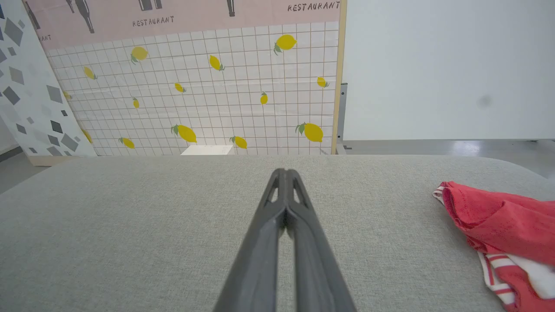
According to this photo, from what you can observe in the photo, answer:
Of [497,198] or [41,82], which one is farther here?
[41,82]

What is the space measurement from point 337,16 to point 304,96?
29.3 cm

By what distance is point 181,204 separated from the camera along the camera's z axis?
0.32 metres

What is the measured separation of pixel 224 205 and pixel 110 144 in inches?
45.09

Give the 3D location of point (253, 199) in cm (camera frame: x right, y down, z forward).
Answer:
(-3.5, 6.5, 31.4)

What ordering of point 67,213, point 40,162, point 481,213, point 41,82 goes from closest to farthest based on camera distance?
point 481,213, point 67,213, point 41,82, point 40,162

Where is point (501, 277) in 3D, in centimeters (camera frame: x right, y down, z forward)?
(20.5, 11.2, 18.5)

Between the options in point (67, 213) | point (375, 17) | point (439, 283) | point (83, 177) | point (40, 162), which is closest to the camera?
point (439, 283)

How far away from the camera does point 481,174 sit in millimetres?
349

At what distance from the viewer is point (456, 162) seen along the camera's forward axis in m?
0.39

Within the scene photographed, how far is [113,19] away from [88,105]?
0.45 metres

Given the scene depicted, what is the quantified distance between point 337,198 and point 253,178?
0.14m

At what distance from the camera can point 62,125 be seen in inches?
42.80

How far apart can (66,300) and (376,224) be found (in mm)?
342

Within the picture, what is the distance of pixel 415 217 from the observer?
0.27 m

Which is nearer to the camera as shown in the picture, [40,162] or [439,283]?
[439,283]

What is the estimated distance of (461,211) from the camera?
0.24 m

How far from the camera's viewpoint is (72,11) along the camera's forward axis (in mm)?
803

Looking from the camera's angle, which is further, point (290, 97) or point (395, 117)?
point (395, 117)

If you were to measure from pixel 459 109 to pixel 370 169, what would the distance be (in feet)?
2.96

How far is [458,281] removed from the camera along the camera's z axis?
0.20 m

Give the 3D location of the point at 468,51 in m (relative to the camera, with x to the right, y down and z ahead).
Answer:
(0.768, -0.419, 0.834)

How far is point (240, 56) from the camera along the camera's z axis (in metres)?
0.82
